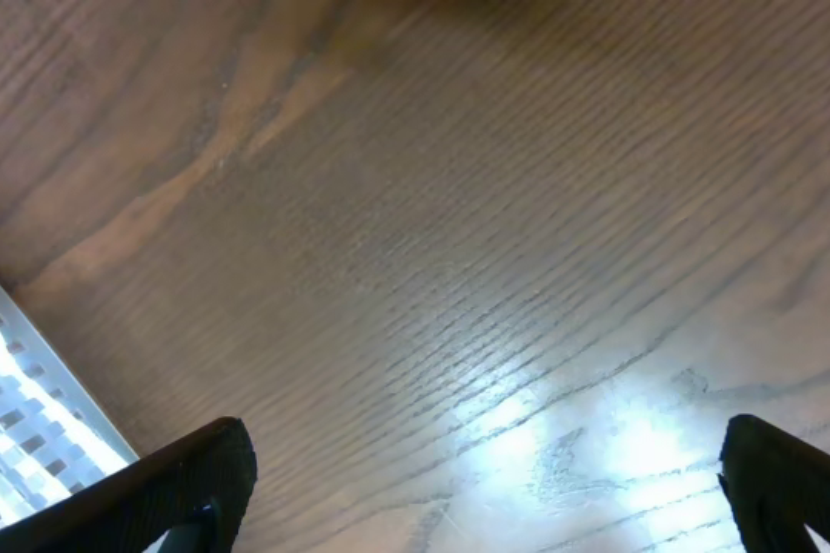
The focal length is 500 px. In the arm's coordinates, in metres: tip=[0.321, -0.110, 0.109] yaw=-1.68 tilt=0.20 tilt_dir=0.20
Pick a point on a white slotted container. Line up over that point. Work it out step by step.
White slotted container: at (36, 415)
Spot straight below the gripper: (497, 290)
Gap right in the picture ≈ -0.207 m
Gap up in the picture ≈ -0.059 m
Picture right, in the arm's axes = (cos(yaw), sin(yaw)) = (cos(-1.68), sin(-1.68)) = (-0.109, -0.994)
Picture up, in the arm's axes = (-sin(yaw), cos(yaw)) = (0.994, -0.109)
Move = gap right × picture right + gap up × picture up = -0.207 × (-0.109, -0.994) + (-0.059) × (0.994, -0.109) = (-0.036, 0.212) m
Target = tip + move = (0.321, -0.110) + (-0.036, 0.212) = (0.285, 0.102) m
Distance to move = √((-0.036)² + 0.212²) = 0.215 m
Lined up to begin with (within 0.02 m)? 0.215 ≥ 0.02, so no
